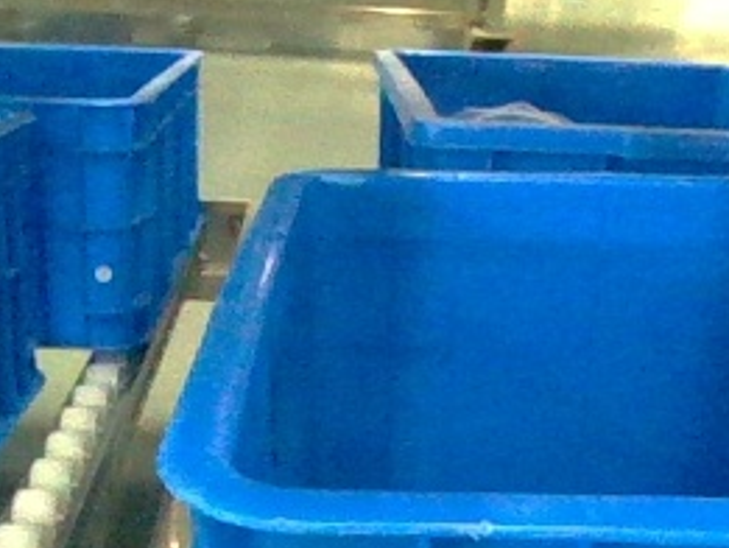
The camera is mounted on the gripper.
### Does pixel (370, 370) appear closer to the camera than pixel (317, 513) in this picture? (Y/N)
N

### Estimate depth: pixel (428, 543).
20.0 cm

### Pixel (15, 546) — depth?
51.6 cm

